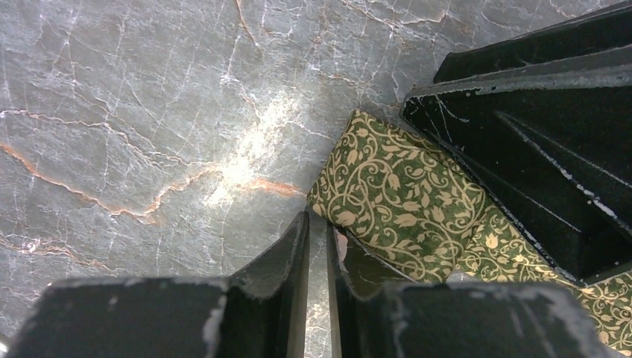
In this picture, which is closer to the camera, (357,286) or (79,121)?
(357,286)

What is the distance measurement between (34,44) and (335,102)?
0.456ft

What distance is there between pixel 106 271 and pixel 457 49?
0.200m

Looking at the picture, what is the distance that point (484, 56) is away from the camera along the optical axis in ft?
0.402

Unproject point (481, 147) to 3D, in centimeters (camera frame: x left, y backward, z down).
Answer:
(-5.2, -10.3, -1.1)

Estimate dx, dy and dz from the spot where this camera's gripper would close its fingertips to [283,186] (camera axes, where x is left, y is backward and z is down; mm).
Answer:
(16, -4, -15)

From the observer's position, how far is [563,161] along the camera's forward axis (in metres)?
0.086

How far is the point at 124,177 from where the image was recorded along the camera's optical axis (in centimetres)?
15.4

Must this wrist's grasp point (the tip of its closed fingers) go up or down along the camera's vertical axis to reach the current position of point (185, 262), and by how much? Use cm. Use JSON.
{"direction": "down", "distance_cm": 2.3}

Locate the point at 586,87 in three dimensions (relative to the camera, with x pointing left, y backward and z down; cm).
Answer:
(-6.1, -7.3, -2.1)

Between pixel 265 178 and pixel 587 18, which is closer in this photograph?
pixel 587 18

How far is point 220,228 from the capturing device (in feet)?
0.516

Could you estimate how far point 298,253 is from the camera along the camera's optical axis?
98mm

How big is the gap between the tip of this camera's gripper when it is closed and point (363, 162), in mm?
43

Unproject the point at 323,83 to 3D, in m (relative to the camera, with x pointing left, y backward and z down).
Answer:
(-0.001, -0.145, -0.043)

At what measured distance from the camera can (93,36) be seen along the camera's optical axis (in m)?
0.144

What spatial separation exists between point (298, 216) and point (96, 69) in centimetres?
11.4

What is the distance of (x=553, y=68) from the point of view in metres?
0.080

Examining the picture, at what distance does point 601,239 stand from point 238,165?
5.32 inches

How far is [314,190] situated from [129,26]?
11.1 centimetres

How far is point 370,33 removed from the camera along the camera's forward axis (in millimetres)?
141

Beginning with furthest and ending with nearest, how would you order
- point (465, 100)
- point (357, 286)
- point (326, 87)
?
point (326, 87)
point (465, 100)
point (357, 286)

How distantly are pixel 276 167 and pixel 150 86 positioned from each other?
68 mm

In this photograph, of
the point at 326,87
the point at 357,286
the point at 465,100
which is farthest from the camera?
the point at 326,87

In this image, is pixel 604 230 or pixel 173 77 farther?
pixel 173 77

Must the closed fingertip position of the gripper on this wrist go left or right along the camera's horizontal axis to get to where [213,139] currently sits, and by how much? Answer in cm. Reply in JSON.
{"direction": "left", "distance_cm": 4.8}

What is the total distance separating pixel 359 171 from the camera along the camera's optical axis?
11.9 cm
